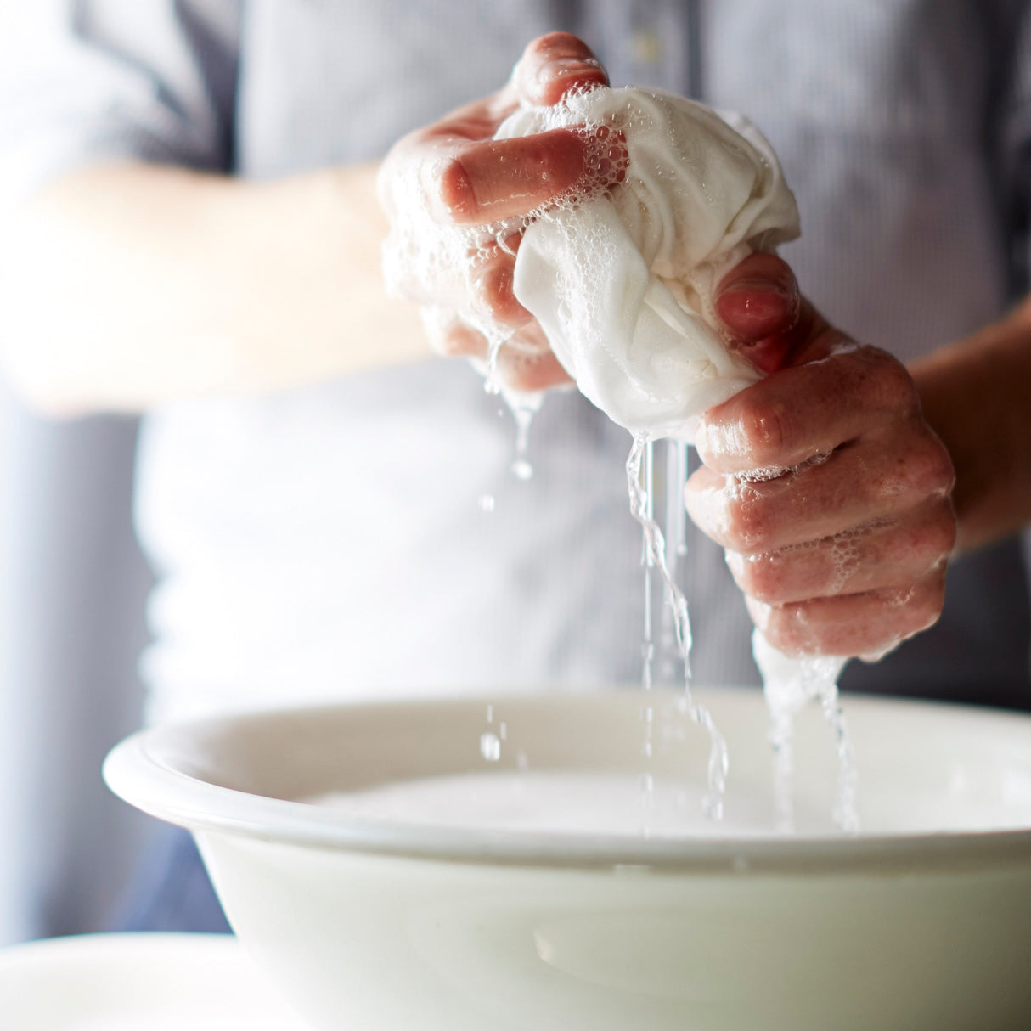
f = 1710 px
[request] How far away does the white cloth sit from the point where this was shot?
[reply] 537 millimetres
